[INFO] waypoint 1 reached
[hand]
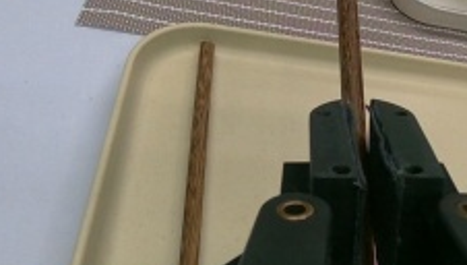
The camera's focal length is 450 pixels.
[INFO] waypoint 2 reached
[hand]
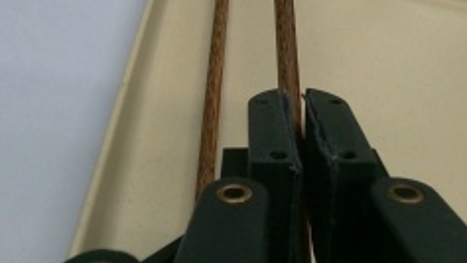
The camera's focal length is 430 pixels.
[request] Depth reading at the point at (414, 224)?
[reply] 62 millimeters.
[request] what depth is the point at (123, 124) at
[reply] 150 millimeters.
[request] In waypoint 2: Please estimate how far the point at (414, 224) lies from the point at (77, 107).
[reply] 132 millimeters.
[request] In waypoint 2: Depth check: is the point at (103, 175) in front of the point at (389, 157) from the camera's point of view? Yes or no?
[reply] Yes.
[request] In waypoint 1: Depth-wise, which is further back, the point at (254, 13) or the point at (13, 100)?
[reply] The point at (254, 13).
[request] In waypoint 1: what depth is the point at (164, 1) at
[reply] 250 millimeters.
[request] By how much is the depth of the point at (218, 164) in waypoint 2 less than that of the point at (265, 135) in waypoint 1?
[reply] 41 millimeters.
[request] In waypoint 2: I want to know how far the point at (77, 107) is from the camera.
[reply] 162 millimeters.
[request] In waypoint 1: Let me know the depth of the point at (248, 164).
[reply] 188 millimeters.
